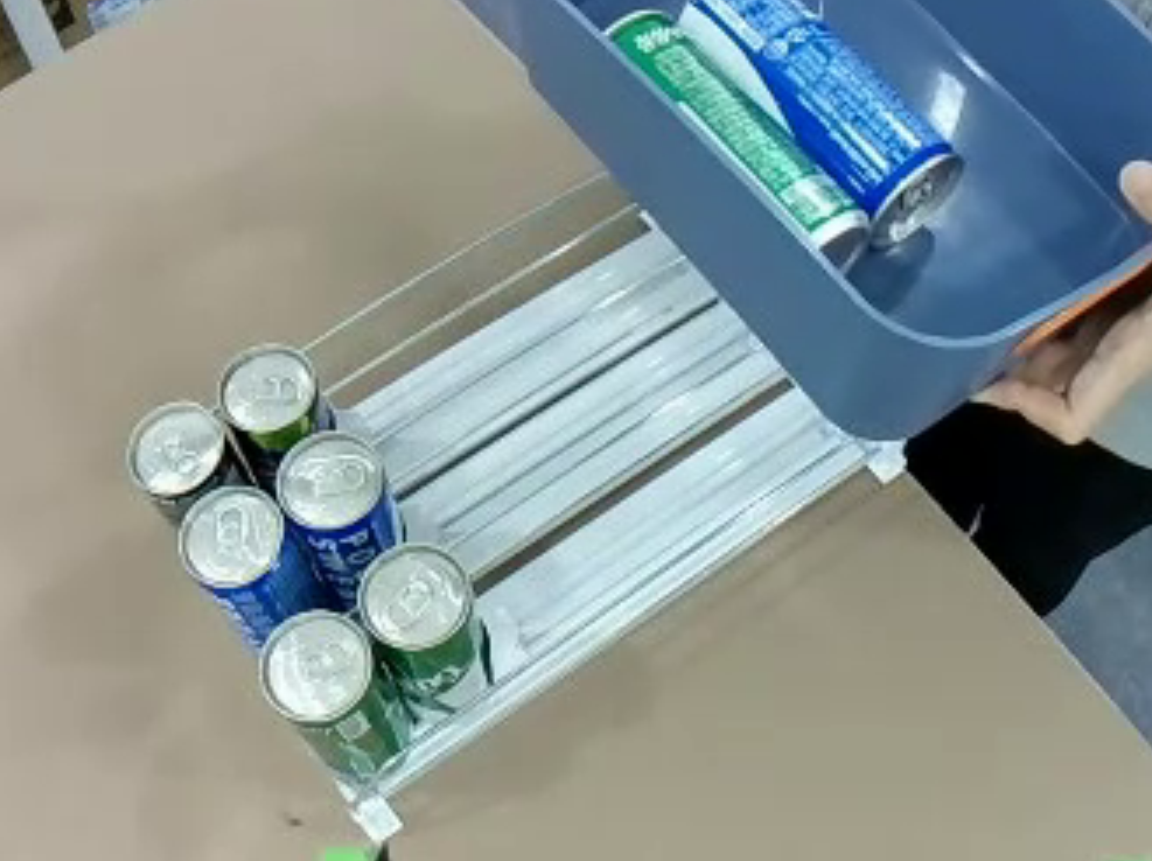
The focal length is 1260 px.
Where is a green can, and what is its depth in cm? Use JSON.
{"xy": [418, 600], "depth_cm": 55.6}
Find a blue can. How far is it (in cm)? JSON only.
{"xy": [239, 554], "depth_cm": 55.6}
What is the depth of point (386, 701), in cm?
59.1
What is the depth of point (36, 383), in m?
0.740
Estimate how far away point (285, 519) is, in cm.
57.5
